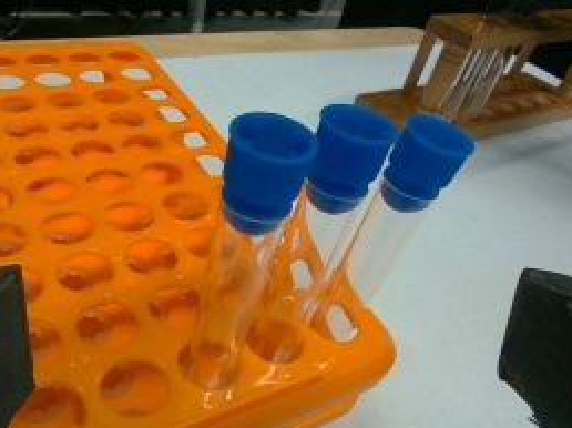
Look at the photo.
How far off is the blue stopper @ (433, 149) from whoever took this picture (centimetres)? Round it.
about 11 centimetres
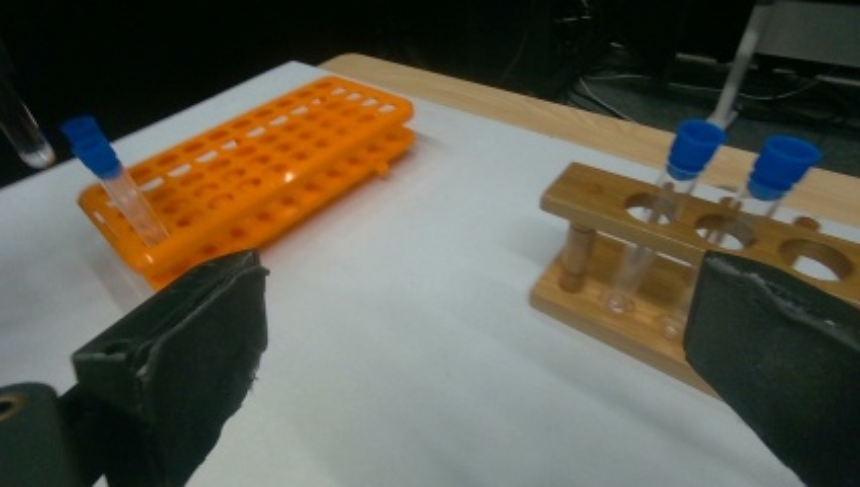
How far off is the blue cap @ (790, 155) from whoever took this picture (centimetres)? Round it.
about 15 centimetres
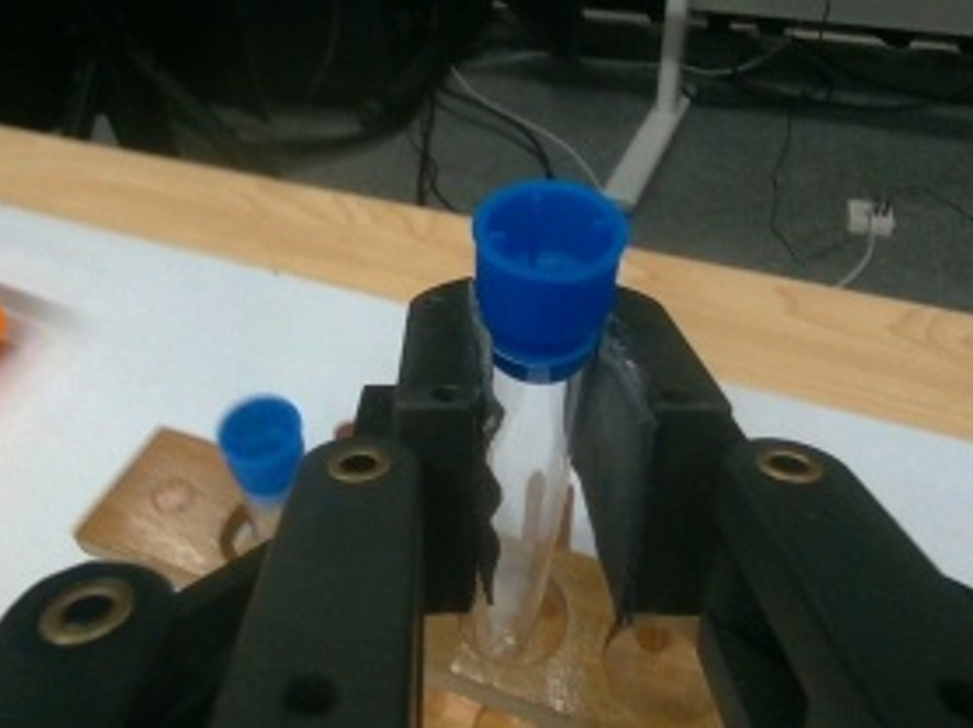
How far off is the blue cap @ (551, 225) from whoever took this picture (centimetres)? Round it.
about 8 centimetres
